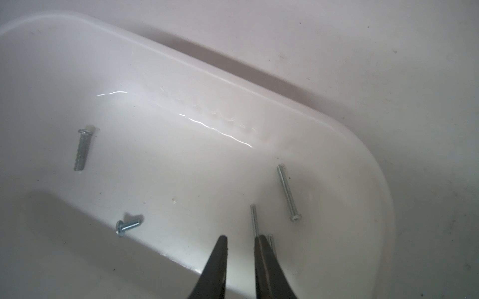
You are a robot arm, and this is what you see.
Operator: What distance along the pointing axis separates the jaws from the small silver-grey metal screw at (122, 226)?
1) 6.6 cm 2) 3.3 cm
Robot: 2
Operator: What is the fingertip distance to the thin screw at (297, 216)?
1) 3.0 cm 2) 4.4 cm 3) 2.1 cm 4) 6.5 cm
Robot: 4
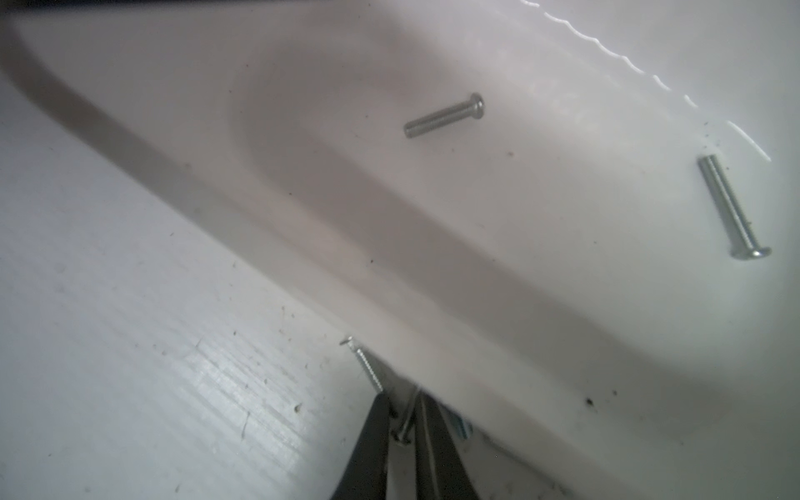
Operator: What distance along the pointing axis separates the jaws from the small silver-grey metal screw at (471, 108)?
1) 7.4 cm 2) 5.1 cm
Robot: 1
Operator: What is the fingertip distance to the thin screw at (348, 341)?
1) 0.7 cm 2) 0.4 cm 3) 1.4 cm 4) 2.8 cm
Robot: 4
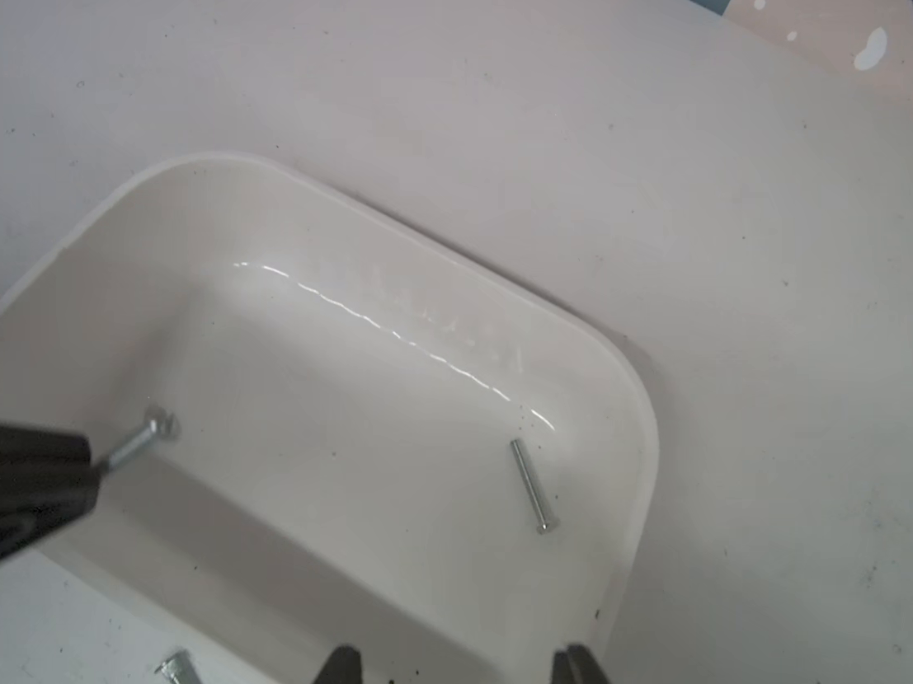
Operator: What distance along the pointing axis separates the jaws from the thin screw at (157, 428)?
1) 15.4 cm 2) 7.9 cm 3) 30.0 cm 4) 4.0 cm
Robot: 1
